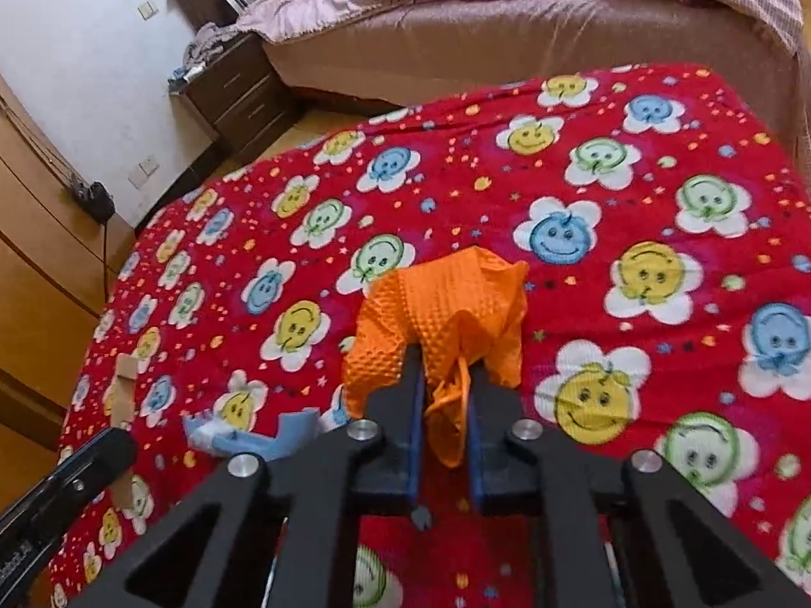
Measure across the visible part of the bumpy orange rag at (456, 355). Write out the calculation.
Actual span ≈ 5.8 cm
Edges: (357, 322), (520, 376)
Span in pixels = √((520 - 357)² + (376 - 322)²) = 172 px
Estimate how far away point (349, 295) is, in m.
0.185
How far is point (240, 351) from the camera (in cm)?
18.9
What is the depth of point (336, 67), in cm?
123.9
